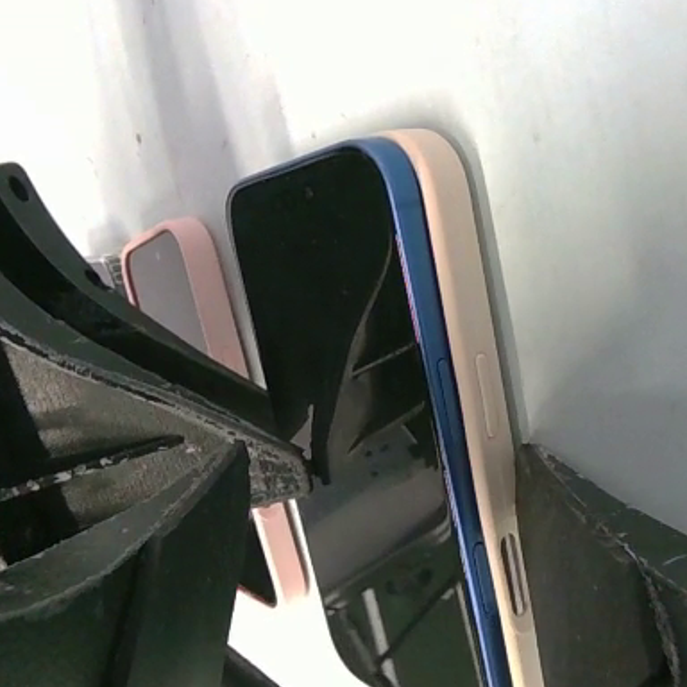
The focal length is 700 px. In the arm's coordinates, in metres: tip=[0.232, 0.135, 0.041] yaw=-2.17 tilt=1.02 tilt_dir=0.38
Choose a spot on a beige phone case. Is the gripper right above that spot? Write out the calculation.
Beige phone case: pixel (453, 229)
Going straight down, the gripper lands at: (404, 447)
Error right in the image: about 0.006 m
Error up in the image: about 0.048 m
Image right, in the arm's axes = (cos(yaw), sin(yaw)) = (cos(-2.17), sin(-2.17)) = (-0.564, -0.826)
Image up, in the arm's axes = (-sin(yaw), cos(yaw)) = (0.826, -0.564)
Move = error right * image right + error up * image up = 0.006 * (-0.564, -0.826) + 0.048 * (0.826, -0.564) = (0.036, -0.032) m
New position = tip + move = (0.232, 0.135) + (0.036, -0.032) = (0.268, 0.103) m
Length of the move = sqrt(0.036^2 + (-0.032)^2) = 0.048 m
Lined up (within 0.02 m)? 0.048 >= 0.02, so no
